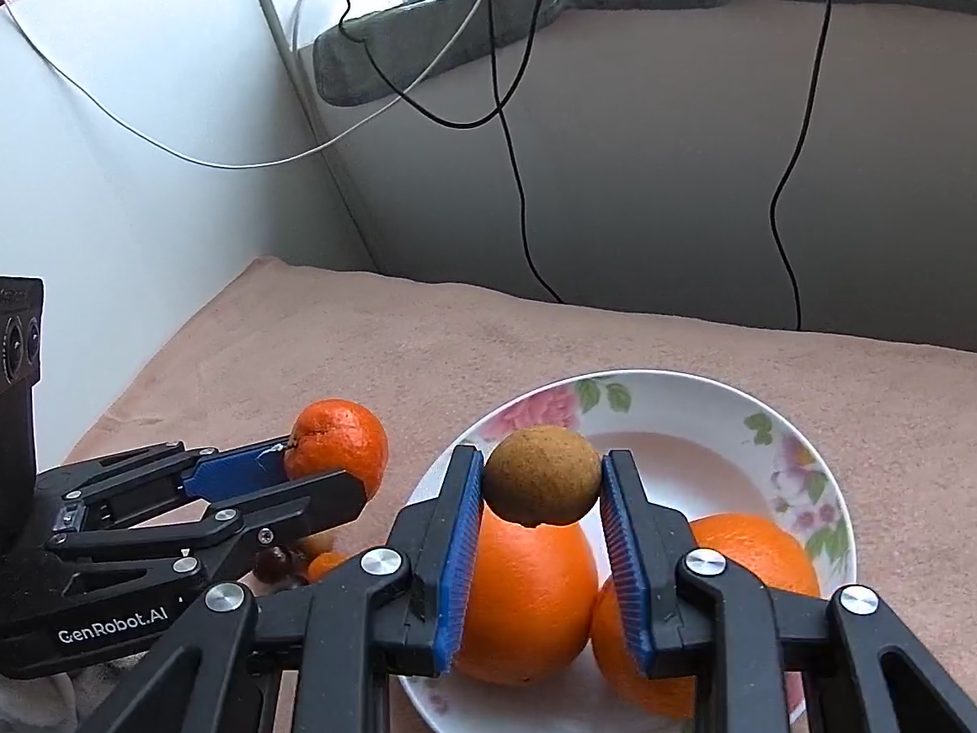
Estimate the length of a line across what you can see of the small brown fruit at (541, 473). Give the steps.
Actual size ≈ 2.3 cm
Opposite edges: (539, 425), (544, 524)
Apparent size = √((544 - 539)² + (524 - 425)²) = 99 px
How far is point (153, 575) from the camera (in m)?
0.091
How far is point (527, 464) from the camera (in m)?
0.111
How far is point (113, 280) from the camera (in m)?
0.359
